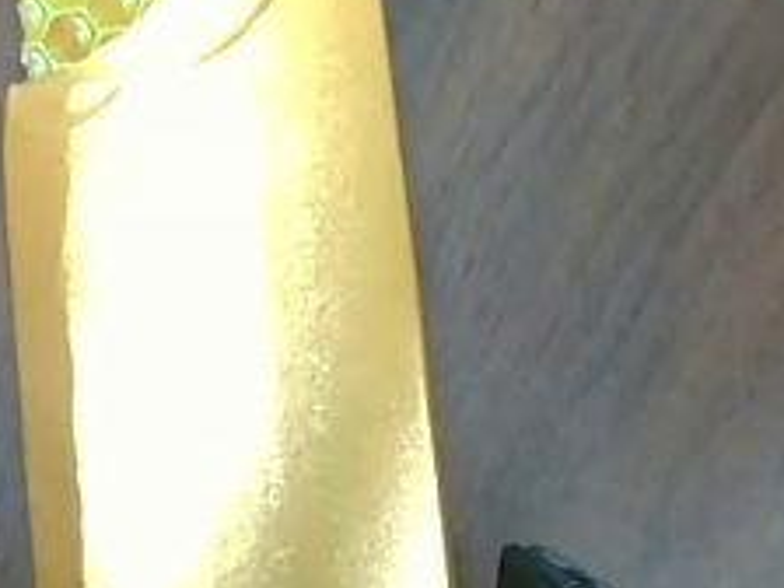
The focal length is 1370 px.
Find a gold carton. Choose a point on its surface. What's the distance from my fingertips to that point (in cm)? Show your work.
Where the fingertips would meet: at (146, 580), depth ≈ 14.8 cm
Gold carton: at (201, 383), depth ≈ 12.8 cm
Forward = object depth - fingertip depth = 12.8 - 14.8 = -2.0 cm
Right of the fingertips ≈ 0.6 cm
Down from the fingertips ≈ -2.2 cm
Straight-line distance = sqrt(forward^2 + right^2 + down^2) = sqrt((-2.0)^2 + 0.6^2 + (-2.2)^2) = 3.0 cm
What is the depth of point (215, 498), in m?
0.127
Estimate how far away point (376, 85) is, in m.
0.131
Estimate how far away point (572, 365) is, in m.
0.173
